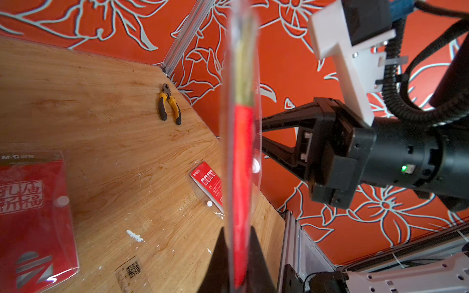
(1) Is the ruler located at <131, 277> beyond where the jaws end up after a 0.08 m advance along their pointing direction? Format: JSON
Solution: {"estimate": false}
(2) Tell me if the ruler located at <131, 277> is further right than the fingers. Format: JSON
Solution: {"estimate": false}
